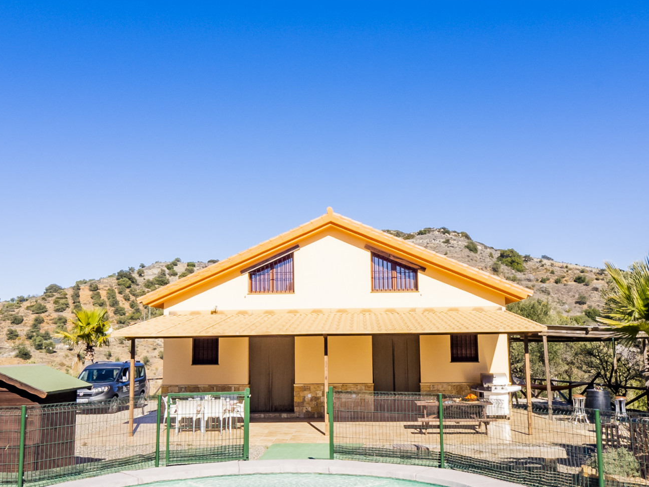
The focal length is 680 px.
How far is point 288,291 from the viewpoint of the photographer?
23.0 metres

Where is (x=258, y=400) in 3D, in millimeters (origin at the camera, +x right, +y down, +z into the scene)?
(-2269, 5342, 23025)

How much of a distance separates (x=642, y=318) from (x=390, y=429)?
528 centimetres

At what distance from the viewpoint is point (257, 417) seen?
22.0 metres

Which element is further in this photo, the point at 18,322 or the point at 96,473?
the point at 18,322

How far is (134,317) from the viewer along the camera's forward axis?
58.6 m

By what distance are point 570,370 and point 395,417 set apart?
73.3 ft

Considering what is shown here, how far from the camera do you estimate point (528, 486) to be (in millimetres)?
11904

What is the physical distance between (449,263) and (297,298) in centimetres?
516

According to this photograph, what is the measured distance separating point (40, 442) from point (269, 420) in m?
10.5

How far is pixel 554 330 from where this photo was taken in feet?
63.0

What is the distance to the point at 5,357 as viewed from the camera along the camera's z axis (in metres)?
47.4

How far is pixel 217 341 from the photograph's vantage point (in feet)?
74.5

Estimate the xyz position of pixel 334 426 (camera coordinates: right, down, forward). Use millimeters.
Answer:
(184, 3969, 14867)

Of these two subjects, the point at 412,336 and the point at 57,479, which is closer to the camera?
the point at 57,479

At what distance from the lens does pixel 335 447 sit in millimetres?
14950

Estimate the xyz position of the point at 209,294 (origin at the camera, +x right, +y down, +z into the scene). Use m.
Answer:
(-3.92, 1.75, 22.98)

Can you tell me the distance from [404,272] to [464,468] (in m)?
10.4

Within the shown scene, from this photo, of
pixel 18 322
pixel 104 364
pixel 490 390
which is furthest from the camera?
pixel 18 322

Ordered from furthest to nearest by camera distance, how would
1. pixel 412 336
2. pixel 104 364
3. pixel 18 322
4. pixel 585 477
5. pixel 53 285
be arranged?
pixel 53 285, pixel 18 322, pixel 104 364, pixel 412 336, pixel 585 477

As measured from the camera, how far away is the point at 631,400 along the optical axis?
67.8 feet

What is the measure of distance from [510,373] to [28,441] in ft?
53.1

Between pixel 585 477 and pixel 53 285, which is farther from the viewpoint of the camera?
pixel 53 285
